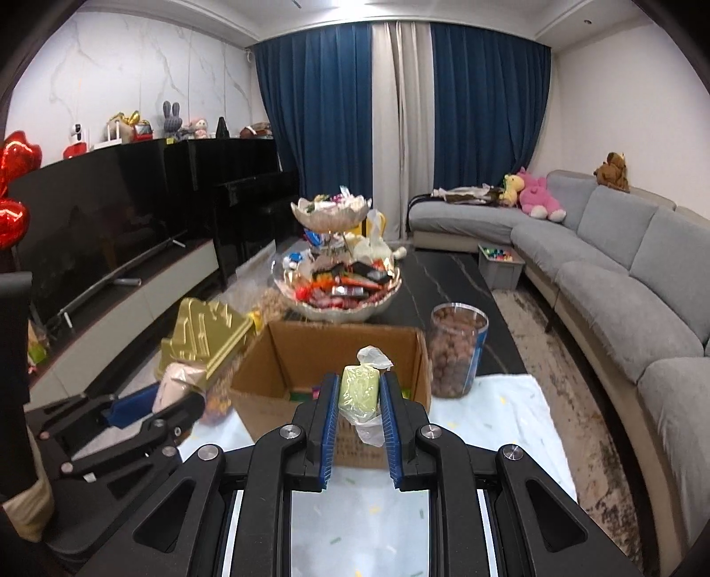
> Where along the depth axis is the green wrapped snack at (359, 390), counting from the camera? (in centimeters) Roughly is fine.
12 centimeters
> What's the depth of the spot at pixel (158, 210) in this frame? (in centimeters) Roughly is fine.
136 centimeters
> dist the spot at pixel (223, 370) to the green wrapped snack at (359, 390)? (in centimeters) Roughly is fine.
38 centimeters
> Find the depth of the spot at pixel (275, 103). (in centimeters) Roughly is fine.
216 centimeters
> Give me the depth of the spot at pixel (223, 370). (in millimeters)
410 millimeters
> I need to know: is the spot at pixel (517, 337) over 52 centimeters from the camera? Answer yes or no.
Yes
